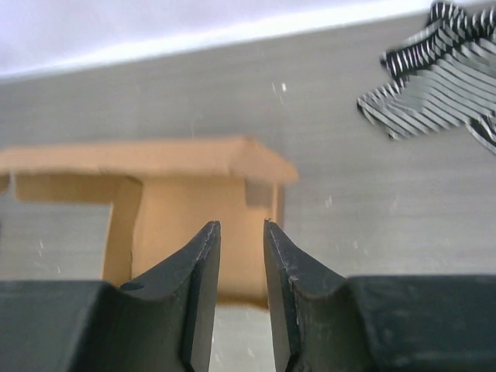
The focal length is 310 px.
**Question:** Please estimate how far the rough-edged brown paper box at (166, 187) lies ahead of the gripper tips along its pointing axis. Reply in plain English.
**Answer:** 26.1cm along the approach axis.

**Question:** To center the gripper on the rough-edged brown paper box at (166, 187), go left or right? Reply in plain English.
**Answer:** My answer: left.

